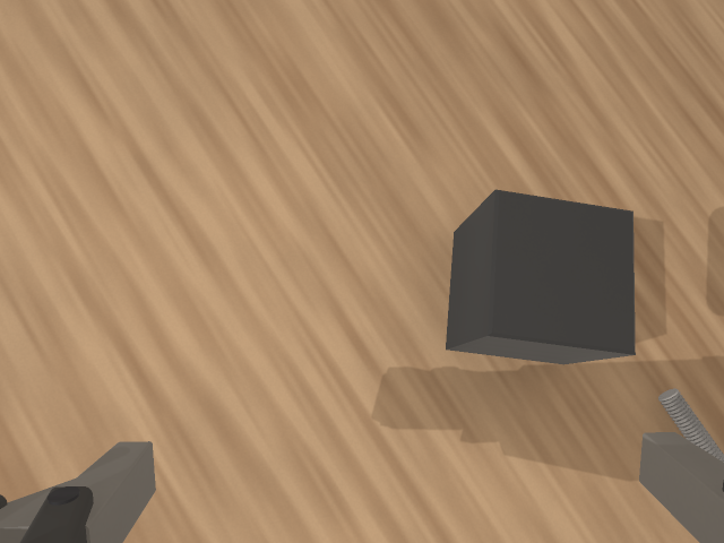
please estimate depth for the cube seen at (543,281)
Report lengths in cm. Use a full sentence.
Judging by eye, the cube seen at (543,281) is 16.3 centimeters from the camera.
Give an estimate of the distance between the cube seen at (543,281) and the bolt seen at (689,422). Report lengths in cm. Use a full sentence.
The estimated distance from the bolt seen at (689,422) to the cube seen at (543,281) is 8.9 centimeters.
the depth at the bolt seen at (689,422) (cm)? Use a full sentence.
The distance from the camera to the bolt seen at (689,422) is 19.7 centimeters.
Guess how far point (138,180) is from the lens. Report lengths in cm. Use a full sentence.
Looking through the camera, point (138,180) is about 20.1 centimeters away.
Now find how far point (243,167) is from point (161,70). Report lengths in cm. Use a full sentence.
Taking depth into account, point (161,70) and point (243,167) are 5.1 centimeters apart.
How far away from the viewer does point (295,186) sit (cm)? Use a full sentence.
The scene depth at point (295,186) is 20.8 centimeters.
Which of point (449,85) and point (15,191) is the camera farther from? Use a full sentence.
Of the pair point (449,85) and point (15,191), the one farther out is point (449,85).
